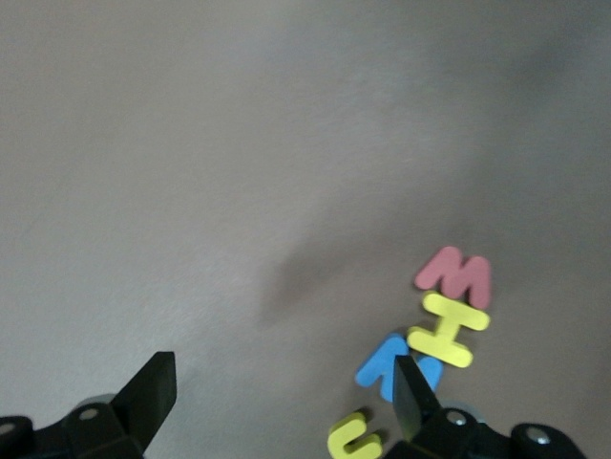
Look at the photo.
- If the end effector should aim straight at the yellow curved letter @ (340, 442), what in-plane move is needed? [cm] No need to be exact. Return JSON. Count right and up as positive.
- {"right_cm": 3, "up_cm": -5}
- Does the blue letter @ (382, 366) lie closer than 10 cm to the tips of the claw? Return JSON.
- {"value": true}
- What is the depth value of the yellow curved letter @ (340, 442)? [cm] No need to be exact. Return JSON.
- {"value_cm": 19}
